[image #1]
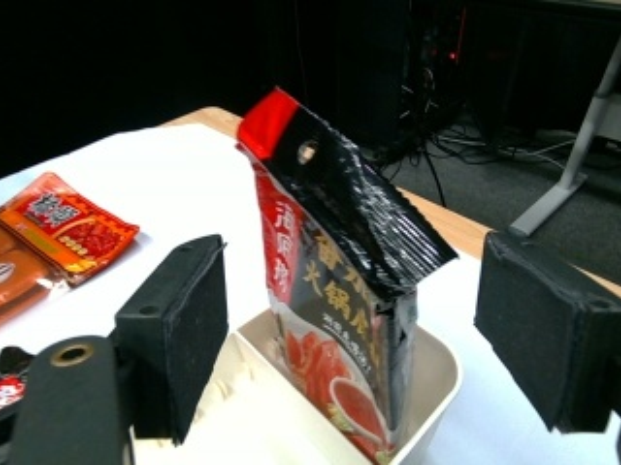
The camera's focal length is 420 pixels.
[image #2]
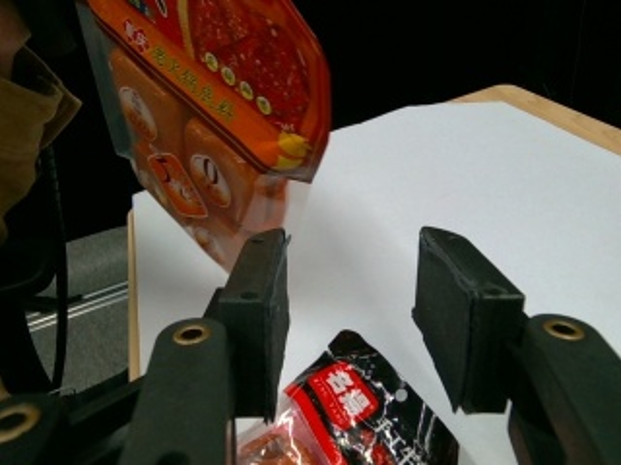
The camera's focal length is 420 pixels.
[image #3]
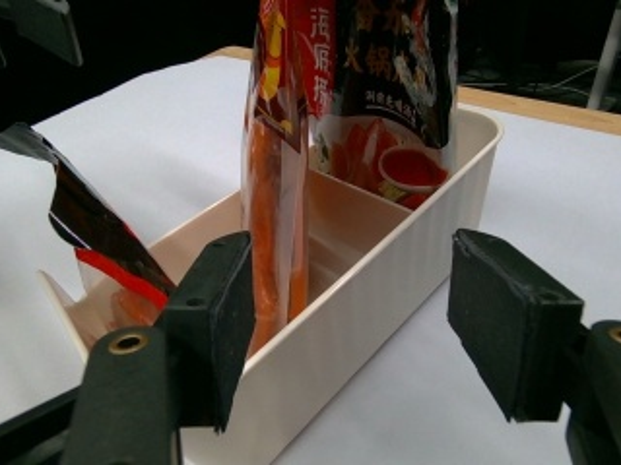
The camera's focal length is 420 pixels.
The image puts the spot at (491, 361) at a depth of 8.2 cm.
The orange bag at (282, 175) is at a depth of 12.3 cm.
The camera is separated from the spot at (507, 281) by 7.5 cm.
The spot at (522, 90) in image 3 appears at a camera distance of 176.1 cm.
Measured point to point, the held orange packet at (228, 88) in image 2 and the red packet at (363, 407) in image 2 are 20.3 cm apart.
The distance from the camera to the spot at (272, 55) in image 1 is 150.5 cm.
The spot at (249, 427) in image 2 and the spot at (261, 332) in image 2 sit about 21.4 cm from each other.
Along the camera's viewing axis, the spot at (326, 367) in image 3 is 19.0 cm out.
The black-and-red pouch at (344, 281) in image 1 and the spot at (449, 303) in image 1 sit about 20.8 cm from each other.
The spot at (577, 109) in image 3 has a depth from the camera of 43.2 cm.
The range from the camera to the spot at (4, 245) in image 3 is 38.4 cm.
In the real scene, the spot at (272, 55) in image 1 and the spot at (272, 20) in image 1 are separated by 11.5 cm, point to point.
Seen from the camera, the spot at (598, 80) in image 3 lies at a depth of 144.1 cm.
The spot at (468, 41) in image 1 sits 188.5 cm from the camera.
